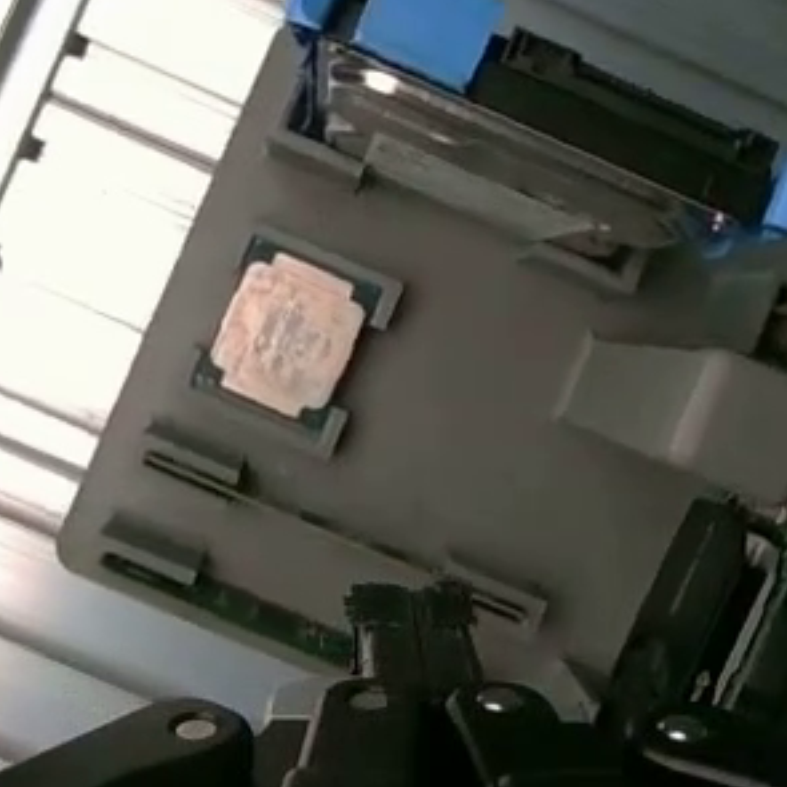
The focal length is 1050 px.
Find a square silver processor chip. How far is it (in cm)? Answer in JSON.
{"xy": [294, 321], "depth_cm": 34.9}
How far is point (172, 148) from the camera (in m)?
0.371
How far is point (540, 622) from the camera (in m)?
0.363
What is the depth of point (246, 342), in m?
0.349
